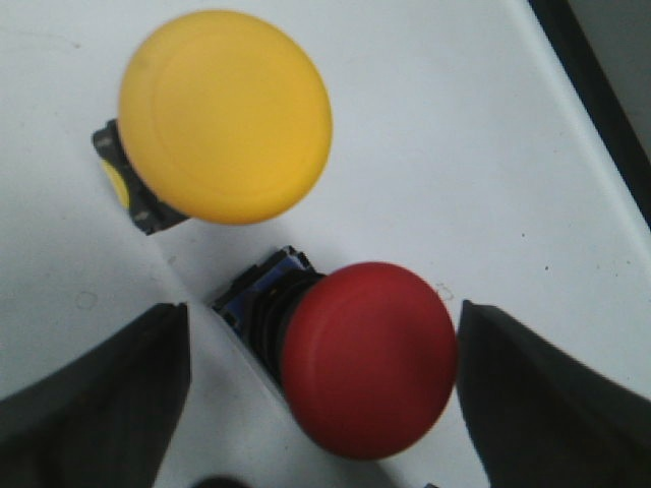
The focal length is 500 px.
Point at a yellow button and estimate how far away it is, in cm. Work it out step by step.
Position in the image: (225, 121)
Opposite edges: (120, 96), (331, 138)
Size in the image = √((331 - 120)² + (138 - 96)²) = 215 px
Physical size ≈ 3.7 cm
Depth = focal length × physical size / size in the image = 500 × 3.7 / 215 = 8.6 cm
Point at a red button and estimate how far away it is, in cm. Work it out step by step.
Position in the image: (369, 353)
Opposite edges: (369, 263), (369, 459)
Size in the image = 459 - 263 = 196 px
Physical size ≈ 3.8 cm
Depth = focal length × physical size / size in the image = 500 × 3.8 / 196 = 9.7 cm
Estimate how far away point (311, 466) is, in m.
0.17
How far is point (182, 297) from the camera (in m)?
0.16
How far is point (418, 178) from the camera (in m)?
0.20
